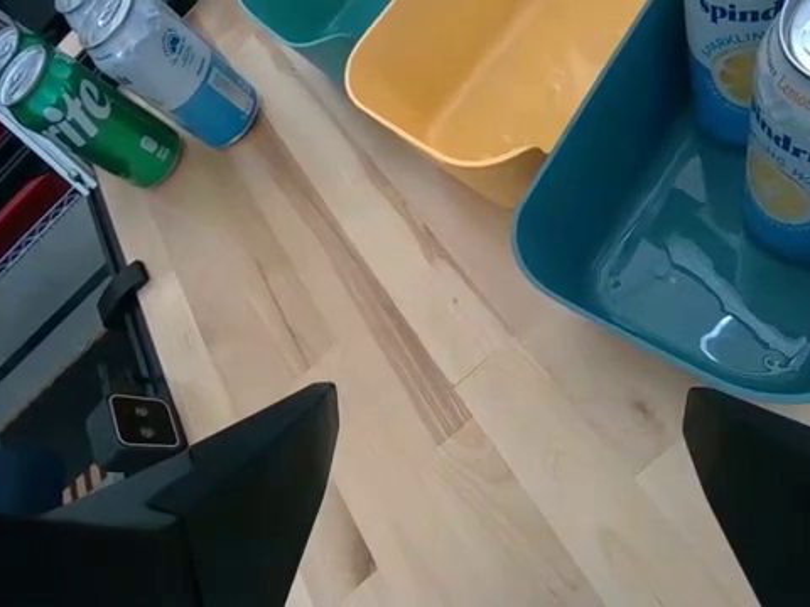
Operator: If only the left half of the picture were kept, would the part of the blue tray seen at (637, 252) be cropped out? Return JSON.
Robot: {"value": "yes"}
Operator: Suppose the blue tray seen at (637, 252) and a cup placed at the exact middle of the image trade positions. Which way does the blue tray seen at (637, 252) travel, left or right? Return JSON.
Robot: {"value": "left"}
